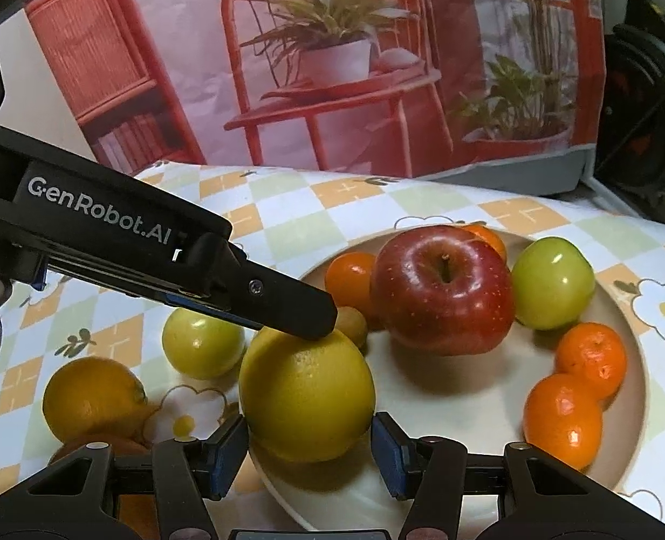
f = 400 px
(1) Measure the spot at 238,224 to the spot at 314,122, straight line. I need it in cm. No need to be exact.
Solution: Looks like 52 cm.
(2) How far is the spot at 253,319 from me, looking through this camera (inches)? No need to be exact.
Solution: 5 in or so.
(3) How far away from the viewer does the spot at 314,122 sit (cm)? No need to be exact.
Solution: Looks like 80 cm.
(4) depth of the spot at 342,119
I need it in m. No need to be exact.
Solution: Looks like 0.81 m.
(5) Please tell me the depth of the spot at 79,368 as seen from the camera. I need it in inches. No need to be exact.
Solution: It's 7 in away.
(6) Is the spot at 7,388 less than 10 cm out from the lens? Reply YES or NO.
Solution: NO
